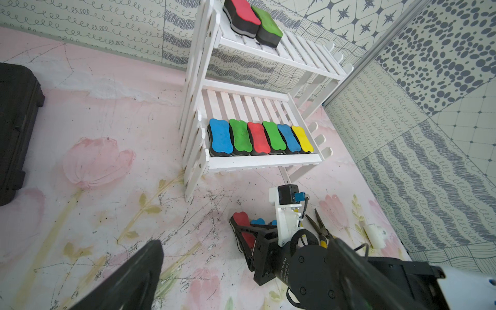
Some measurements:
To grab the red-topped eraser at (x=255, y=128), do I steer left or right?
right

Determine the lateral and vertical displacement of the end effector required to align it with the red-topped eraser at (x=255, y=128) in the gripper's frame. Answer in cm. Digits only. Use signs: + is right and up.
(2, -3)

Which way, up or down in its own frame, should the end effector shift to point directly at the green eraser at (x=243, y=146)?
down

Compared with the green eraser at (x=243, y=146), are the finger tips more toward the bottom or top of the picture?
bottom

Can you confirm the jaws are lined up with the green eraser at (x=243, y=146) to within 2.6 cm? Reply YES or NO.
NO

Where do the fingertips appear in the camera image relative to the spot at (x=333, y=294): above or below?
above

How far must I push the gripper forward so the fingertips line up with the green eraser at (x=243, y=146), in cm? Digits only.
22

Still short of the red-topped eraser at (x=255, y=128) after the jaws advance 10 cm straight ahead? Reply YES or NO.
YES

